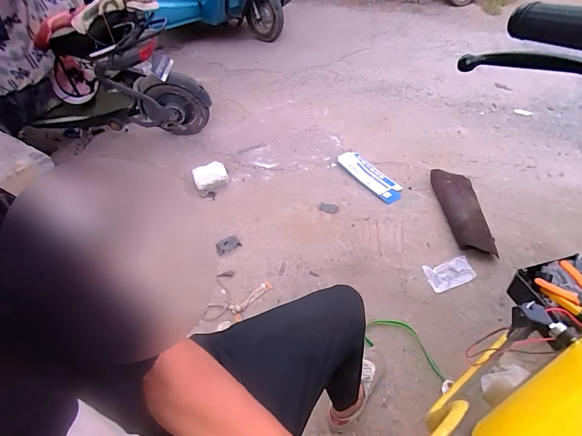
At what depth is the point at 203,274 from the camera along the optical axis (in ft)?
4.196

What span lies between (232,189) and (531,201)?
4.830 feet

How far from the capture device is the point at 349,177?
1691 mm

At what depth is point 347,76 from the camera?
245.3 centimetres

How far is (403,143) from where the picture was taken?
191.2 centimetres

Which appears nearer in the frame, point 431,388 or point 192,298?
point 431,388

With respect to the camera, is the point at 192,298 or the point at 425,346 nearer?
the point at 425,346

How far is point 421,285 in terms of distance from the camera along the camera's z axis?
48.76 inches

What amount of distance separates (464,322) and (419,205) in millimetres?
583

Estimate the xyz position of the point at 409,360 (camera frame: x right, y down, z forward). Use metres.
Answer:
(0.385, 0.461, 1.050)

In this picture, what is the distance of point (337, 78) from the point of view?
8.108ft

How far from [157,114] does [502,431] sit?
1817 mm

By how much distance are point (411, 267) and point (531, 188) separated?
0.887 meters

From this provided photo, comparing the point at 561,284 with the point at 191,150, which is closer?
the point at 561,284

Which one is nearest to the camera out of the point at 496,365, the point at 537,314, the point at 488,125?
the point at 537,314

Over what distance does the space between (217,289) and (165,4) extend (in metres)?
2.115

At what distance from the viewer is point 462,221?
1.421 metres

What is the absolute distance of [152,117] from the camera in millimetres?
1718

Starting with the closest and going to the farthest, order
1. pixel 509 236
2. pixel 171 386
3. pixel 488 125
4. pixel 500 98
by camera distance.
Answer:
1. pixel 171 386
2. pixel 509 236
3. pixel 488 125
4. pixel 500 98

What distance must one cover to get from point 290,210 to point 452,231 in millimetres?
726

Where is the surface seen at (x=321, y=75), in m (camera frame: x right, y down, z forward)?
(0.238, -1.099, 2.494)

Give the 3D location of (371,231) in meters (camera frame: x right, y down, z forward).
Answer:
(0.358, 0.059, 1.433)

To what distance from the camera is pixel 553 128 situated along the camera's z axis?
6.442 feet
